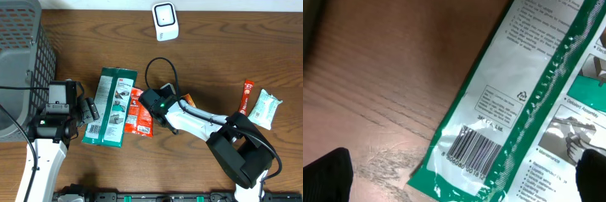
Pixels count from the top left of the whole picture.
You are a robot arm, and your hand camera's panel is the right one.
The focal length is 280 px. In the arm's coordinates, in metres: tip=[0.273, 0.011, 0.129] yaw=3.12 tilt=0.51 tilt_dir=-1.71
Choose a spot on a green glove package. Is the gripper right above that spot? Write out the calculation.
Green glove package: pixel (571, 58)
Where the gripper would land: (450, 115)
Error right in the image ≈ 0.098 m
Error up in the image ≈ 0.049 m
Image right, in the arm's axes = (cos(yaw), sin(yaw)) = (cos(3.12), sin(3.12)) = (-1.000, 0.022)
Image up, in the arm's axes = (-sin(yaw), cos(yaw)) = (-0.022, -1.000)
Move = error right · image right + error up · image up = 0.098 · (-1.000, 0.022) + 0.049 · (-0.022, -1.000) = (-0.099, -0.047) m
Target = tip + move = (0.273, 0.011) + (-0.099, -0.047) = (0.174, -0.036) m
Length of the move = √((-0.099)² + (-0.047)²) = 0.110 m
Lined up (within 0.02 m)? 0.110 ≥ 0.02, so no
